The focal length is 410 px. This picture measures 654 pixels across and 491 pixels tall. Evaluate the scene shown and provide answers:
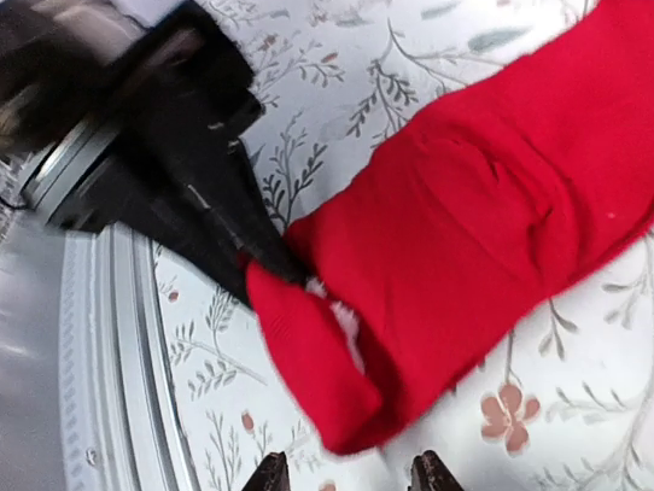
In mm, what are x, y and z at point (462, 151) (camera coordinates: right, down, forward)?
(40, -28, 115)

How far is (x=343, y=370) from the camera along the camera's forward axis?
10.7 cm

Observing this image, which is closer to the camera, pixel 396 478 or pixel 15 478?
pixel 396 478

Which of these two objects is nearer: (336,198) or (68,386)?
(336,198)

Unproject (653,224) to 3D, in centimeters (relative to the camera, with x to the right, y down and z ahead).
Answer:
(9.1, -0.7, 9.0)

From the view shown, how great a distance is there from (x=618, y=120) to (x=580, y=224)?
37 millimetres

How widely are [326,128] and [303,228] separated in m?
0.065

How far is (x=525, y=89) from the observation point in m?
0.114

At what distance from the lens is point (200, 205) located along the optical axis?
13.7 centimetres

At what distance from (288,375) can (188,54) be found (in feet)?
0.375

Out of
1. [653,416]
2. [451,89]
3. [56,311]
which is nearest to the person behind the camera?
[653,416]

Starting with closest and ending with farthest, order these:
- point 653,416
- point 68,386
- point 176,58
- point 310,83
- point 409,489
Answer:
point 653,416
point 409,489
point 176,58
point 310,83
point 68,386

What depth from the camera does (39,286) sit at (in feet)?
1.199

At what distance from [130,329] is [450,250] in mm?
190

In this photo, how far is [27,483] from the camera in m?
0.238

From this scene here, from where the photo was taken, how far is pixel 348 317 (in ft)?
0.413

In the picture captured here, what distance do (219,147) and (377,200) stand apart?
5.4cm

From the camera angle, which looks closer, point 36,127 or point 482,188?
point 36,127

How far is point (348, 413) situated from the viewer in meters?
0.102

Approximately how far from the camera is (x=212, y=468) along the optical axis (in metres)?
0.144

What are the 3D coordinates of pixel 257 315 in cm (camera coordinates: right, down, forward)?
(-2.2, 2.2, 13.0)

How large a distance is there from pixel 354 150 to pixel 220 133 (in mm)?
66

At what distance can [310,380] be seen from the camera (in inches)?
4.34
